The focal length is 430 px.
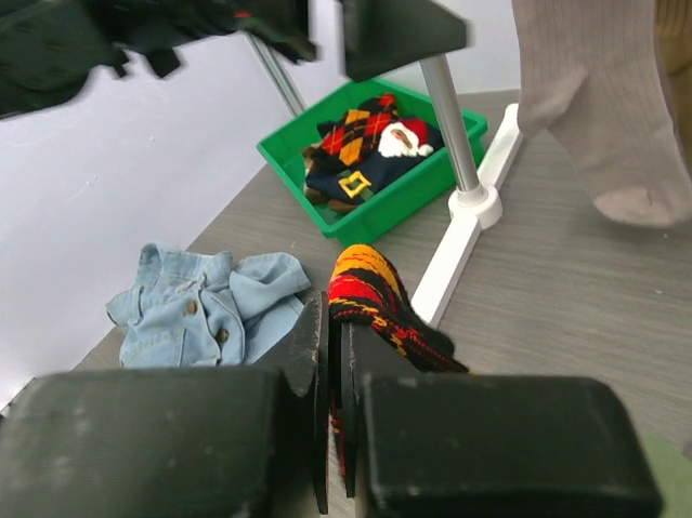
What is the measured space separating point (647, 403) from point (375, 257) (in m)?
0.140

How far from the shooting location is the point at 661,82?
0.900 feet

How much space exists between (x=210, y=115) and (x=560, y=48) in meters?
0.689

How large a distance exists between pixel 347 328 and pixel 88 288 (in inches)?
29.70

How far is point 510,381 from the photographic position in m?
0.034

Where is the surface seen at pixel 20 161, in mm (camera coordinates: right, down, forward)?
(-486, -145, 627)

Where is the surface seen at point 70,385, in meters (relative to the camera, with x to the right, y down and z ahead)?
(-0.022, 0.010, 0.034)

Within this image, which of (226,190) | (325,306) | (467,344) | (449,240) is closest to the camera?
(325,306)

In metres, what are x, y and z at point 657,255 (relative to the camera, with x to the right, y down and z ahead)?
(0.275, -0.003, 0.369)

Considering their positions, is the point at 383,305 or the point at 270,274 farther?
the point at 270,274

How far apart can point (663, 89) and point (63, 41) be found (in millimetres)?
367

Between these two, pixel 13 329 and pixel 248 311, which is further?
pixel 13 329

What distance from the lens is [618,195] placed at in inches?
13.86

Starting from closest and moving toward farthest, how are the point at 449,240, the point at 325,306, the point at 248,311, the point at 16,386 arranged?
the point at 16,386
the point at 325,306
the point at 449,240
the point at 248,311

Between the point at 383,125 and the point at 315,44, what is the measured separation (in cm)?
39.7

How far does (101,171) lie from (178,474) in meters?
0.800

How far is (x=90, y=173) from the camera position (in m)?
0.694

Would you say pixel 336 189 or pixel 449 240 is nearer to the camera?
pixel 449 240

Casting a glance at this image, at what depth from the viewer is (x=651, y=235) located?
0.385m

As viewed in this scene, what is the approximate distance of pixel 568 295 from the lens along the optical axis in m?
0.382

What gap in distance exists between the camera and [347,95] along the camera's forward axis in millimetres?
785

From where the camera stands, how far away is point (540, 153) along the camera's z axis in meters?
0.523

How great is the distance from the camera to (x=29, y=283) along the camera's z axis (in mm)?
664
